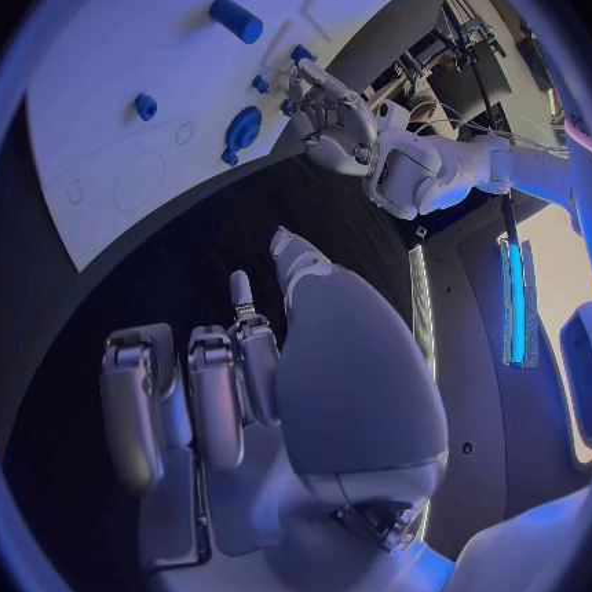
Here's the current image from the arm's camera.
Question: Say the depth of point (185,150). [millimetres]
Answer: I'd say 169 millimetres.

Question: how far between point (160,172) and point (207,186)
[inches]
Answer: Close to 6.2 inches.

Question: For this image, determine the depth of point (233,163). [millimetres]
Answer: It's about 251 millimetres away.

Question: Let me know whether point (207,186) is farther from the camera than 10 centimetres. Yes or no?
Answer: Yes

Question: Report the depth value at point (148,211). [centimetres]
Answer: I'd say 18.0 centimetres.

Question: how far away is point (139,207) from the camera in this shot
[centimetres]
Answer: Maybe 16.2 centimetres.

